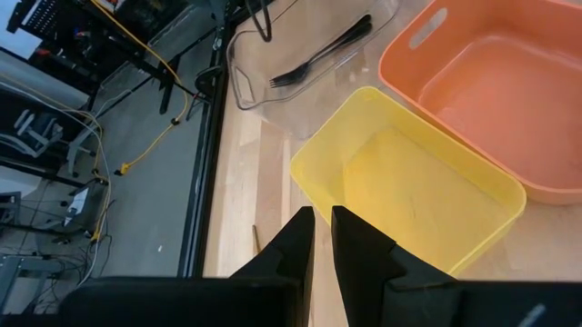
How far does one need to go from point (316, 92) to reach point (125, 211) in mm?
2611

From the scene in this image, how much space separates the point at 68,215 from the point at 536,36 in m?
3.574

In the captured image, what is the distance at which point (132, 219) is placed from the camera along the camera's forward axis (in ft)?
7.924

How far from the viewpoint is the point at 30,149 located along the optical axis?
10.748ft

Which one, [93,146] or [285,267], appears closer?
[285,267]

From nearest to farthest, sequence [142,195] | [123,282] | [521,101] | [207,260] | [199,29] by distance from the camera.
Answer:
[123,282] → [521,101] → [207,260] → [142,195] → [199,29]

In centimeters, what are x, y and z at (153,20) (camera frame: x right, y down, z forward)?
(-167.4, -174.5, 347.5)

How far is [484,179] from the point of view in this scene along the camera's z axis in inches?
9.66

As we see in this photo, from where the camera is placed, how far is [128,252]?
2.262 meters

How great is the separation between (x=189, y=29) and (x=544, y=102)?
3617 millimetres

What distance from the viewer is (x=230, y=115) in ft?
1.826

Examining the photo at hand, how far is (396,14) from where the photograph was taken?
0.409m

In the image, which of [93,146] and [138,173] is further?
[93,146]

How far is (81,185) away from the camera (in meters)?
3.068

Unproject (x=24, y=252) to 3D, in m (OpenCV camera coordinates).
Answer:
(-2.561, 0.819, 2.770)

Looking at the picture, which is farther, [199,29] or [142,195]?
[199,29]

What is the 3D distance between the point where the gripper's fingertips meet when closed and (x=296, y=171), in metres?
0.220

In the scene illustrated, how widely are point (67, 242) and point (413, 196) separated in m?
3.501

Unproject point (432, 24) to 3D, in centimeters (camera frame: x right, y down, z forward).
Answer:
(14.0, -14.4, 29.4)

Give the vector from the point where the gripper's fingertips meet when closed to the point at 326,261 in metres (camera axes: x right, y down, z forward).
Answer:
(0.026, 0.088, 0.224)

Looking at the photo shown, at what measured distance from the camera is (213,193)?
499 mm

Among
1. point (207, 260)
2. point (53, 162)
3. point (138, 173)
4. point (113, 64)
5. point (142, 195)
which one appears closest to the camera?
point (207, 260)

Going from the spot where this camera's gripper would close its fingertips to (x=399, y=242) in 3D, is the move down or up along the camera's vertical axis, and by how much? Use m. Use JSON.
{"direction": "down", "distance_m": 0.057}

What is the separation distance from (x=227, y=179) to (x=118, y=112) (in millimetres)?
3809

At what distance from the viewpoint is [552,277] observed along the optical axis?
0.219 meters

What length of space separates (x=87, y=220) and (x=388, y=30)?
128.21 inches

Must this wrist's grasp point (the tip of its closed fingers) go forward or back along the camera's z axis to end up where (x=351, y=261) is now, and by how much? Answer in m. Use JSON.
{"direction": "back", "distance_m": 0.030}
